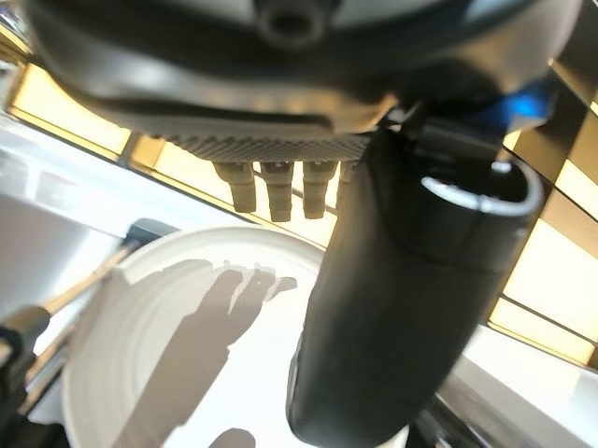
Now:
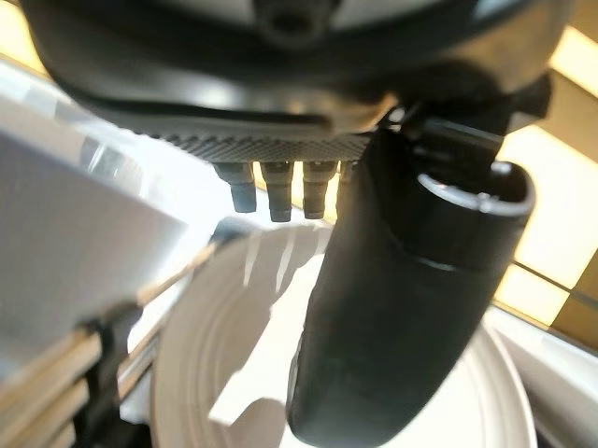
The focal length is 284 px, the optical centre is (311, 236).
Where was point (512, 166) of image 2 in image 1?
on the gripper
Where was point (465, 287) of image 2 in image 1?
on the gripper
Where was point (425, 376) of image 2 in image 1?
on the gripper
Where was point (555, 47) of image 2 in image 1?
on the gripper
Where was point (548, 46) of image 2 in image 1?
on the gripper
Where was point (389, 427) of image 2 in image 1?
on the gripper
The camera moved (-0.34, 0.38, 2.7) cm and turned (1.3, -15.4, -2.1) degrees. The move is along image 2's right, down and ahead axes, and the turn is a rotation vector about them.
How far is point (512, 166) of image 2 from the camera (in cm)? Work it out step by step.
In image 1: it moves with the camera, so can't triangulate
Depth ≈ 4.7 cm
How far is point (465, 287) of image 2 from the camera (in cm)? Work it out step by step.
In image 1: it moves with the camera, so can't triangulate
Depth ≈ 4.9 cm
